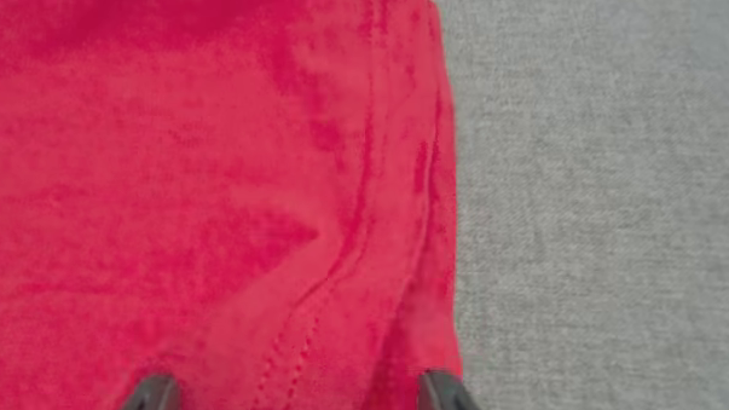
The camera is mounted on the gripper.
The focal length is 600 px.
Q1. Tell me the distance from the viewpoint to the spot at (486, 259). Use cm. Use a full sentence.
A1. In this image, the depth of the spot at (486, 259) is roughly 13.5 centimetres.

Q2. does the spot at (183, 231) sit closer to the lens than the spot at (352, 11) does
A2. Yes

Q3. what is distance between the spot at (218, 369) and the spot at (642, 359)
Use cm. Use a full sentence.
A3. The direct distance between the spot at (218, 369) and the spot at (642, 359) works out to 8.3 centimetres.

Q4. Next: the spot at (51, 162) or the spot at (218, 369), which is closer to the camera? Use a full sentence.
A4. Depth-wise, of the spot at (51, 162) and the spot at (218, 369), the nearer is the spot at (218, 369).

